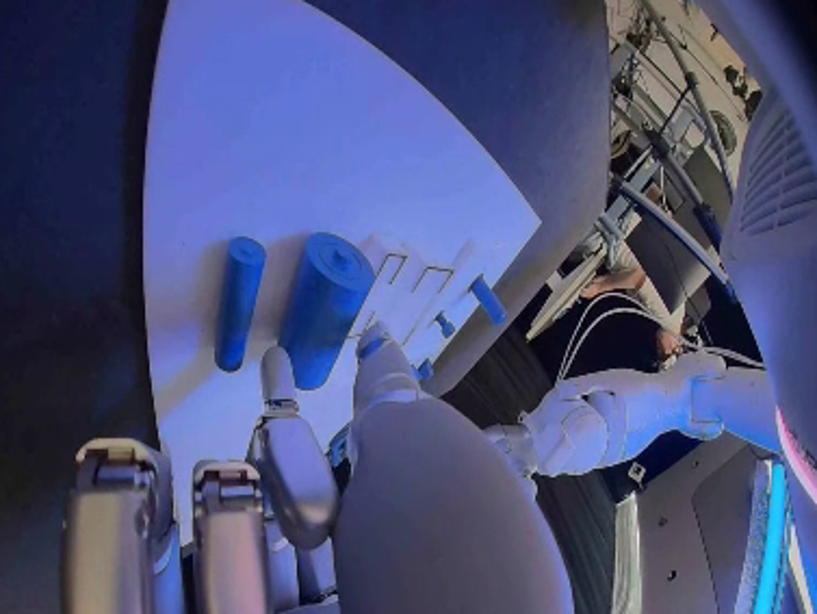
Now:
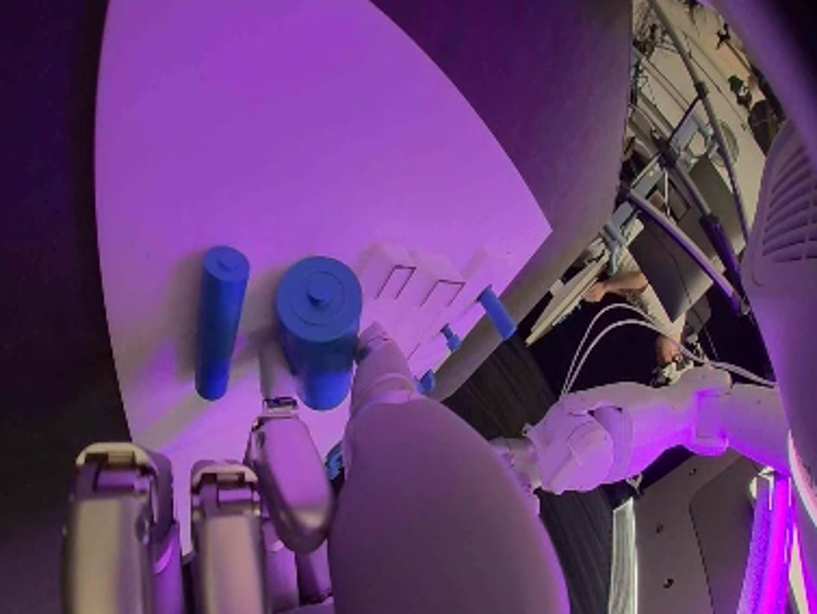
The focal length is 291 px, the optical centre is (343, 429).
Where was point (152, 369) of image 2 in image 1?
[180, 342]
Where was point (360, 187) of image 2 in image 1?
[358, 187]
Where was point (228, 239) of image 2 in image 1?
[249, 231]
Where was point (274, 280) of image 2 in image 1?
[288, 261]
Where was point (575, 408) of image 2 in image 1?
[569, 394]
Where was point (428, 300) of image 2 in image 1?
[419, 286]
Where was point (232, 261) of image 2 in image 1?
[252, 248]
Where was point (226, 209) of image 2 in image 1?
[248, 206]
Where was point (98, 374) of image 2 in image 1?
[131, 346]
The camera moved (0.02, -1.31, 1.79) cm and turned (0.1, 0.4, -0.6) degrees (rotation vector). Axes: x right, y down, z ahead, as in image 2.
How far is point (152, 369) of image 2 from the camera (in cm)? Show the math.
In image 1: (180, 342)
Lens distortion: too large to triangulate
Depth by eye ≈ 10.0 cm
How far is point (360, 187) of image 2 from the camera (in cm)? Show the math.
In image 1: (358, 187)
Lens distortion: too large to triangulate
Depth by eye ≈ 9.8 cm
